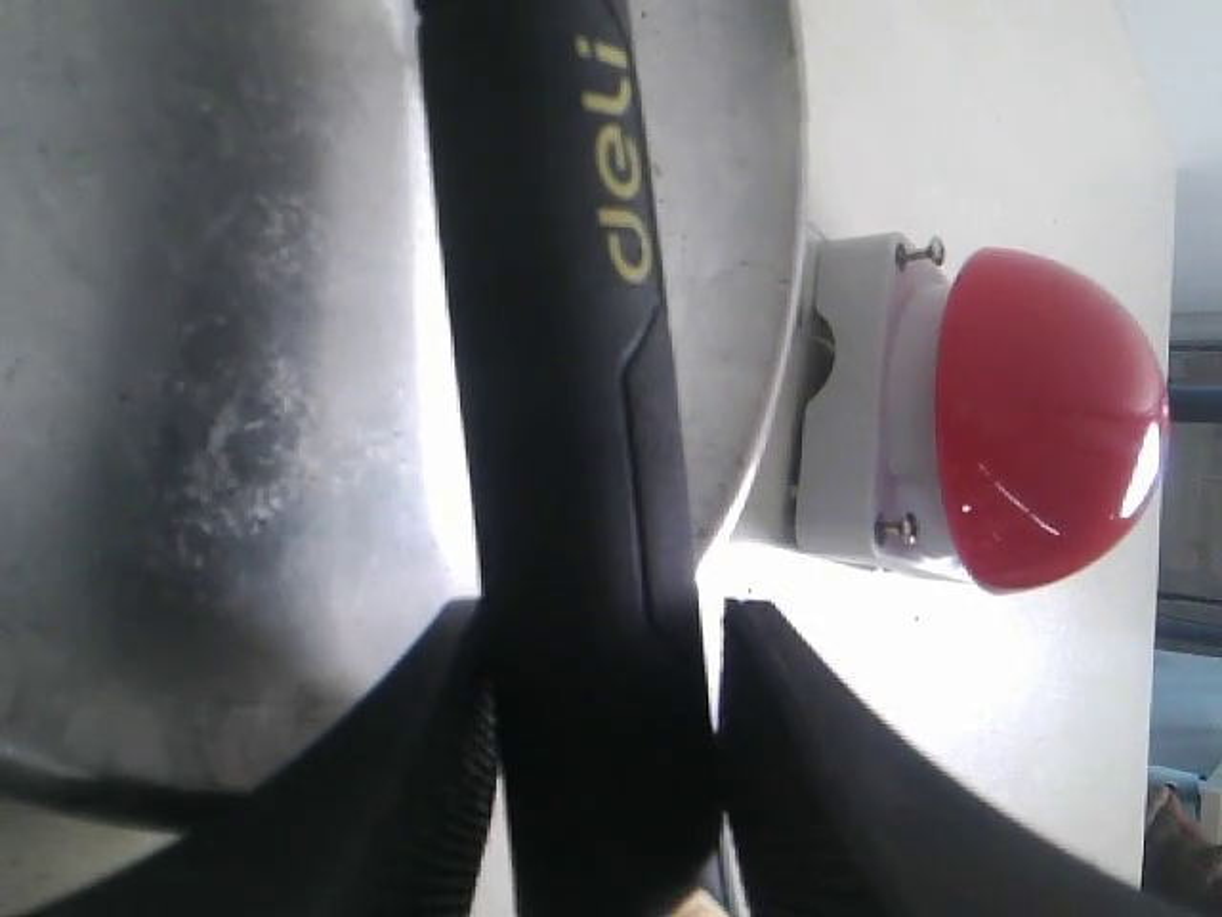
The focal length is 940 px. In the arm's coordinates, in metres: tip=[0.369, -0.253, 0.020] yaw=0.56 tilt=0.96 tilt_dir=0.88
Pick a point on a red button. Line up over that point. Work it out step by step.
Red button: at (1051, 377)
Where the gripper would land: (421, 613)
Offset right in the image ≈ 0.144 m
Offset up in the image ≈ 0.031 m
Image right, in the arm's axes = (cos(yaw), sin(yaw)) = (cos(0.56), sin(0.56)) = (0.847, 0.531)
Image up, in the arm's axes = (-sin(yaw), cos(yaw)) = (-0.531, 0.847)
Move = offset right × image right + offset up × image up = 0.144 × (0.847, 0.531) + 0.031 × (-0.531, 0.847) = (0.106, 0.103) m
Target = tip + move = (0.369, -0.253) + (0.106, 0.103) = (0.475, -0.150) m
Length of the move = √(0.106² + 0.103²) = 0.148 m
Lined up already (within 0.02 m)? 0.148 ≥ 0.02, so no
